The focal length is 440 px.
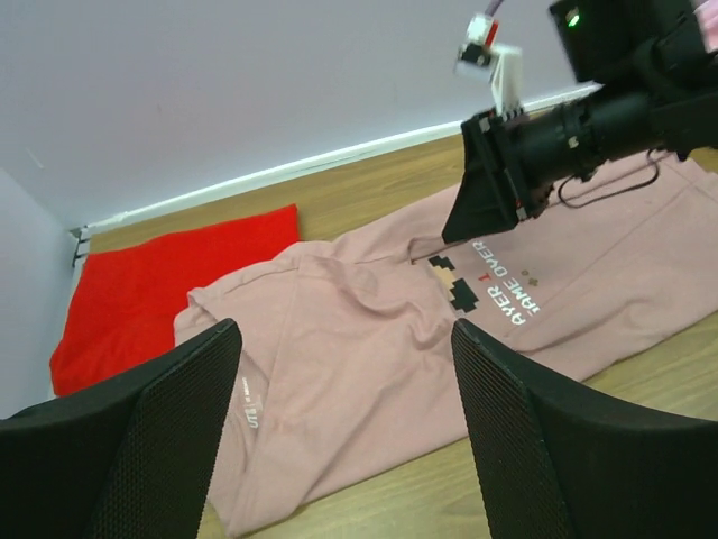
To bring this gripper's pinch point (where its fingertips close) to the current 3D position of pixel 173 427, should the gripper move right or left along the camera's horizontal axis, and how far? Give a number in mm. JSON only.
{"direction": "left", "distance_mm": 36}

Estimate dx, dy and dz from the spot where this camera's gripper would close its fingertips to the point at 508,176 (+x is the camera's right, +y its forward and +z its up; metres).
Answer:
(0.128, 0.214, 0.100)

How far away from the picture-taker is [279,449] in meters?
0.390

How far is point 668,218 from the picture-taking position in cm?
49.6

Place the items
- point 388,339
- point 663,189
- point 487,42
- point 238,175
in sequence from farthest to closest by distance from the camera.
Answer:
point 238,175, point 663,189, point 388,339, point 487,42

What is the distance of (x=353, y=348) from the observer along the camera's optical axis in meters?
0.442

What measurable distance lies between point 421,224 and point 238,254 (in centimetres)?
22.2

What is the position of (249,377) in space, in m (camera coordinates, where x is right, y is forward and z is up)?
(-0.112, 0.436, -0.102)

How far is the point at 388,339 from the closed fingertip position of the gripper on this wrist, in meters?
0.297

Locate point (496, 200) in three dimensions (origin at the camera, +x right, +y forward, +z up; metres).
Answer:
(0.115, 0.376, 0.064)

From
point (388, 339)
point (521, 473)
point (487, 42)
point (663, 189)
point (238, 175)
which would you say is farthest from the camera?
point (238, 175)

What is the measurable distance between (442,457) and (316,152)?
17.95 inches

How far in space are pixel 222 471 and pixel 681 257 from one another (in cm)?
51.1

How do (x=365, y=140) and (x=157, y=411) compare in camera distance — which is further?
(x=365, y=140)

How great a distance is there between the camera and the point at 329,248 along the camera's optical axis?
1.680 ft

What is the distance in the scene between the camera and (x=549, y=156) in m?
0.346

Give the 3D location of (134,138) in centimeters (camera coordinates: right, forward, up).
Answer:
(-29.7, 56.8, 17.7)

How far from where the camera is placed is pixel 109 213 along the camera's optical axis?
649 mm

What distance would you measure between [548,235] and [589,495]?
48.8 cm

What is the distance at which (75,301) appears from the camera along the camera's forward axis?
19.34 inches

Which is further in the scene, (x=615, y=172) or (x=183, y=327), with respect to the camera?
(x=615, y=172)

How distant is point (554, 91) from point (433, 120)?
191mm

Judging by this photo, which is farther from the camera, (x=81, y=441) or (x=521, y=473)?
(x=521, y=473)

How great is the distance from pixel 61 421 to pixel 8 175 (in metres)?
0.661

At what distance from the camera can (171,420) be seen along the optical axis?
0.097 m

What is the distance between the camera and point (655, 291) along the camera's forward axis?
443 millimetres

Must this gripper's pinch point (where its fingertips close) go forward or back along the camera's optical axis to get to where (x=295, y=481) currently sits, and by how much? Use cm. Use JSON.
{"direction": "forward", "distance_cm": 21.9}
